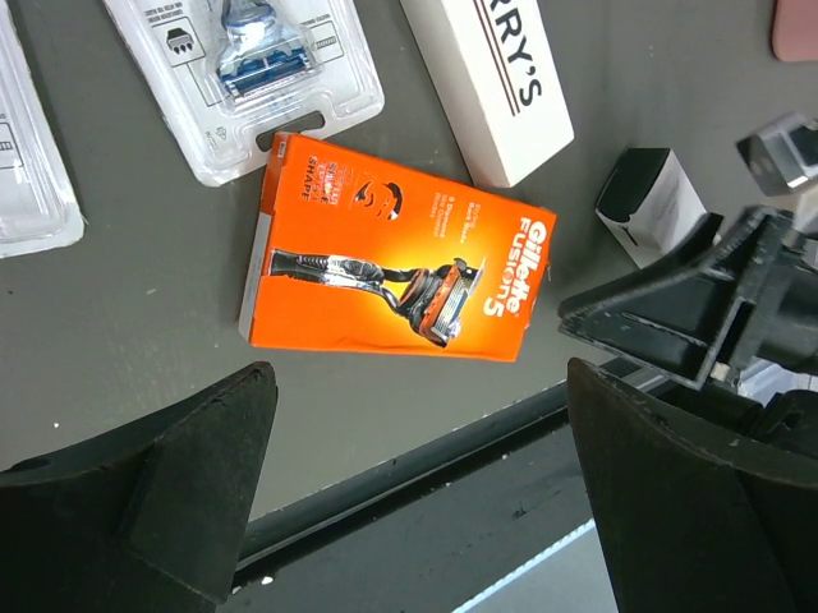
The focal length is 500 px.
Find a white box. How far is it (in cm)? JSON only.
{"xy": [483, 47], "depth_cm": 24.6}
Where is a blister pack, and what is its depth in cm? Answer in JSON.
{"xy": [237, 69], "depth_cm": 21.4}
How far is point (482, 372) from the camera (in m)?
0.349
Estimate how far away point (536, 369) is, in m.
0.379
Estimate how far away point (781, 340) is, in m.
0.276
